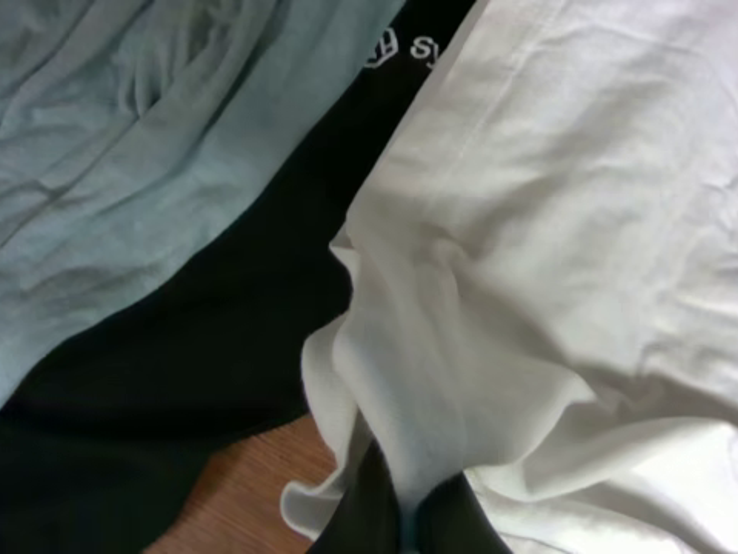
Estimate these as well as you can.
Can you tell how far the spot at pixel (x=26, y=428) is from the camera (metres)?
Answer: 0.194 metres
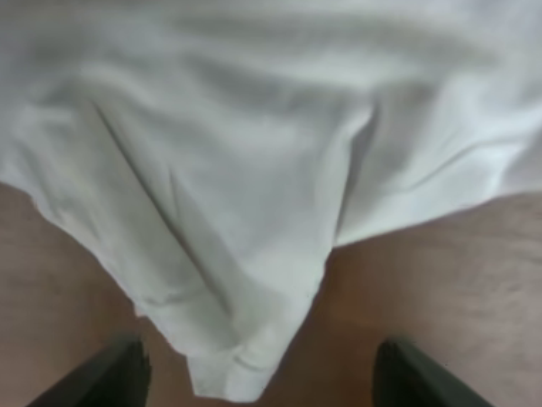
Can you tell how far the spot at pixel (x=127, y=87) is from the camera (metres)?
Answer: 0.153 metres
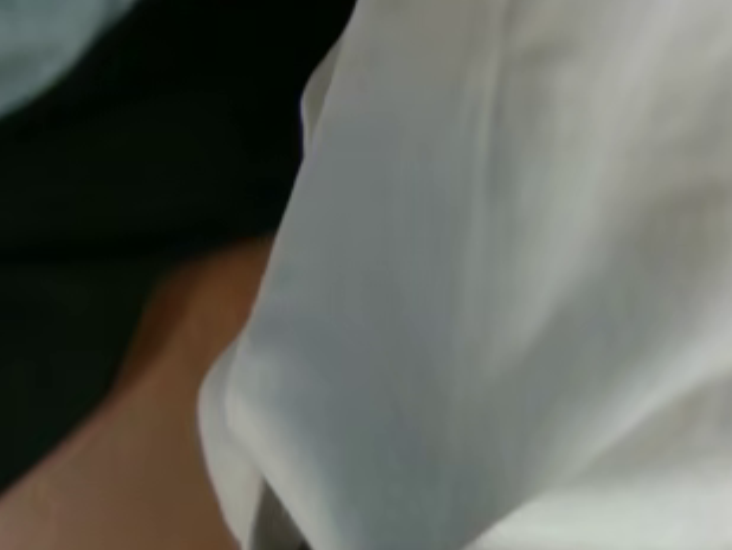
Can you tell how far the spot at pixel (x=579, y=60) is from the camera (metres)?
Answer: 0.209 metres
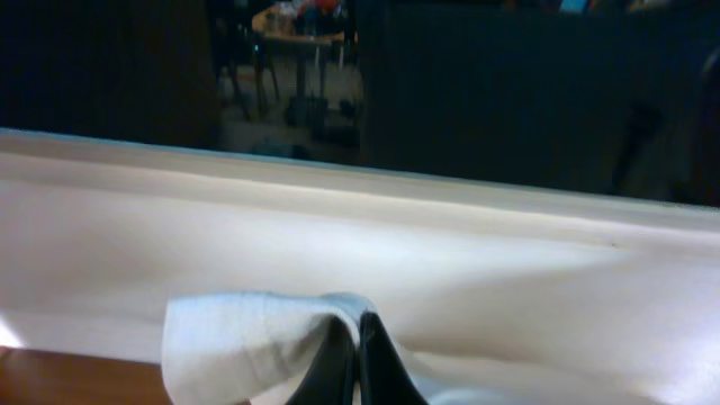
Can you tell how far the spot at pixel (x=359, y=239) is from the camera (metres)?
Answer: 0.396 metres
